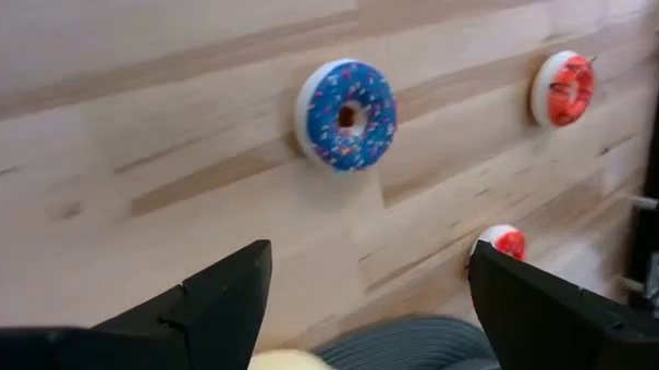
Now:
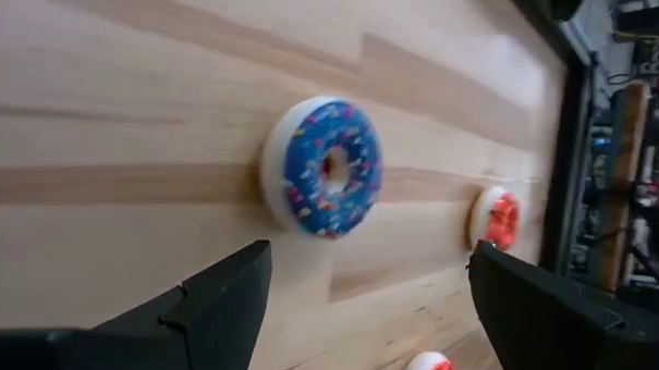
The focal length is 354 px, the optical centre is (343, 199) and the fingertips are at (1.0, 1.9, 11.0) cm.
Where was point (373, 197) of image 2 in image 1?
[390, 129]
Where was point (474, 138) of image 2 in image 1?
[521, 11]
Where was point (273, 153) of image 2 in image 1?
[300, 124]
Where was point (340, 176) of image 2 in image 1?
[360, 119]
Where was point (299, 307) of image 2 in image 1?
[359, 217]
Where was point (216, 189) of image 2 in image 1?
[271, 158]
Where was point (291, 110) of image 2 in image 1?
[305, 85]
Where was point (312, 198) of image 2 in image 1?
[334, 150]
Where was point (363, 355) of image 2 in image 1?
[426, 239]
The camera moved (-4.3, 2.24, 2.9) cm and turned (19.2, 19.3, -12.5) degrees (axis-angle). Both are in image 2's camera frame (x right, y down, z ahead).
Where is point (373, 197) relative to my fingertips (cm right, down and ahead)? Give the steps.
Same point in image 1: (390, 129)
Lens distortion: small
Corrected for the turn = (390, 129) rotated by (-19.2, -19.3, 12.5) degrees = (270, 248)
Parallax in x = 270 − 373 = -103 px
Pixels from centre = 270 − 343 = -73 px
Depth = (focal length × move right − pixels from centre × move ahead) ÷ parallax = (354 × (-4.3) − (-73) × 2.9) ÷ (-103) = (-1522.2 − (-211.7)) ÷ (-103) = -1310.5 ÷ (-103) = 12.7 cm
Right of the camera = (x − centre x) × depth ÷ focal length = (373 − 343) × 12.7 ÷ 354 = 1.1 cm
Down from the camera = (y − centre y) × depth ÷ focal length = (197 − 199) × 12.7 ÷ 354 = -0.1 cm
Offset = (right, down, depth) − fingertips = (1.1, -0.1, 12.7) − (1.0, 1.9, 11.0) = (0.1, -2.0, 1.7) cm
Between the fingers? no
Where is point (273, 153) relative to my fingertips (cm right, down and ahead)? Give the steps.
Same point in image 1: (300, 124)
Lens distortion: small
Corrected for the turn = (300, 124) rotated by (-19.2, -19.3, 12.5) degrees = (177, 221)
Parallax in x = 177 − 273 = -96 px
Pixels from centre = 177 − 343 = -166 px
Depth = (focal length × move right − pixels from centre × move ahead) ÷ parallax = (354 × (-4.3) − (-166) × 2.9) ÷ (-96) = (-1522.2 − (-481.4)) ÷ (-96) = -1040.8 ÷ (-96) = 10.8 cm
Right of the camera = (x − centre x) × depth ÷ focal length = (273 − 343) × 10.8 ÷ 354 = -2.1 cm
Down from the camera = (y − centre y) × depth ÷ focal length = (153 − 199) × 10.8 ÷ 354 = -1.4 cm
Offset = (right, down, depth) − fingertips = (-2.1, -1.4, 10.8) − (1.0, 1.9, 11.0) = (-3.1, -3.3, -0.2) cm
Between the fingers? no
